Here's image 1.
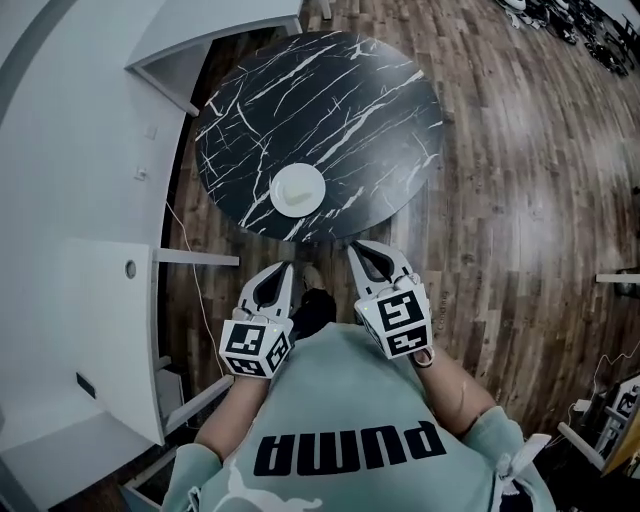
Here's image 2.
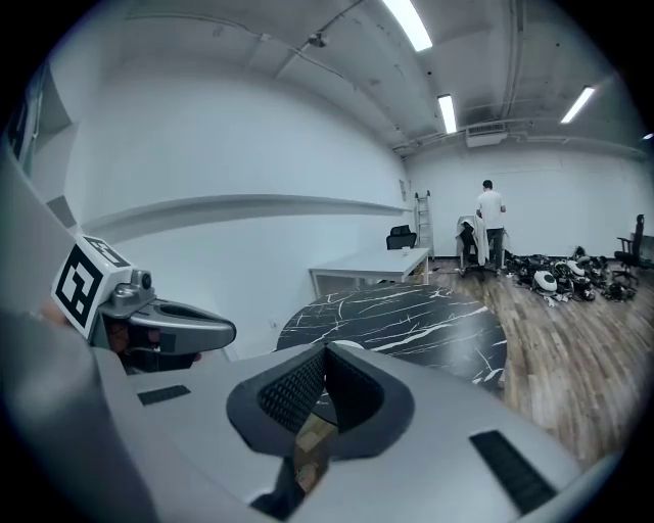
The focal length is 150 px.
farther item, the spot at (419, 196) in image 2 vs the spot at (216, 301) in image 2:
The spot at (419, 196) in image 2
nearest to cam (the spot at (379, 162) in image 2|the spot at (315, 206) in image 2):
The spot at (315, 206) in image 2
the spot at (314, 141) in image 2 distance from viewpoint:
156 cm
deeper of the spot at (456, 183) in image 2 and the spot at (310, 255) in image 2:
The spot at (456, 183) in image 2
